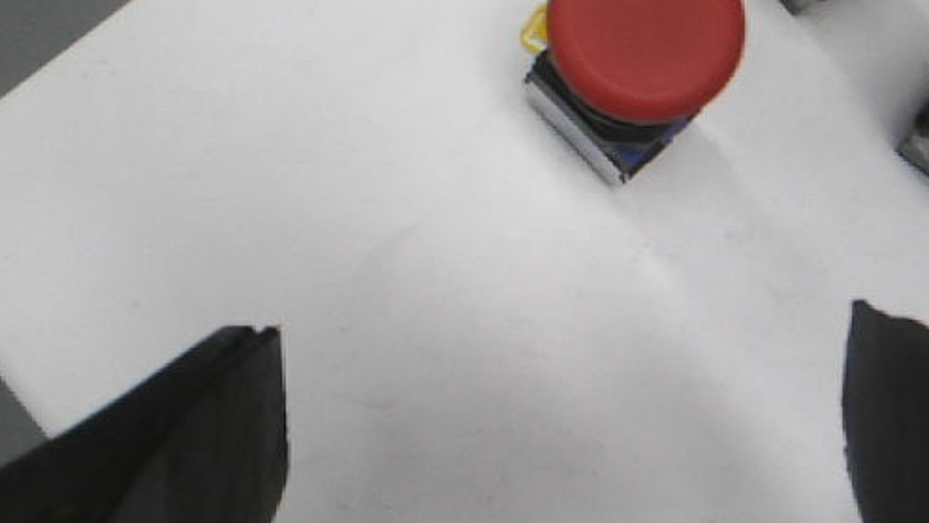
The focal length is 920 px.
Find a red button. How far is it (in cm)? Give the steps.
Pixel: (644, 17)
Edge pixels: (548, 24), (743, 24)
Size in the image = 743 - 548 = 195 px
True size: about 3.7 cm
Depth = focal length * true size / size in the image = 920 * 3.7 / 195 = 17.5 cm
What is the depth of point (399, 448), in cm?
23.0
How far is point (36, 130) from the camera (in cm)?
23.7
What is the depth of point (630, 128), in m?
0.206
